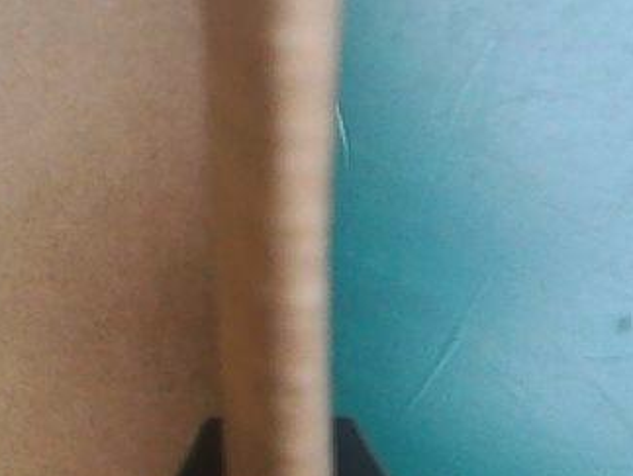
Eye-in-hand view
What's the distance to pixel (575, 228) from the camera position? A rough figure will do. 9 in, roughly.
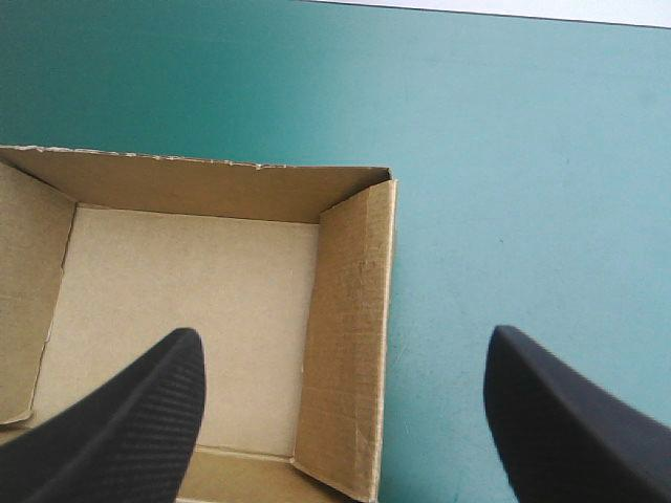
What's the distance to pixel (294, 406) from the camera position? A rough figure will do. 15 in, roughly.
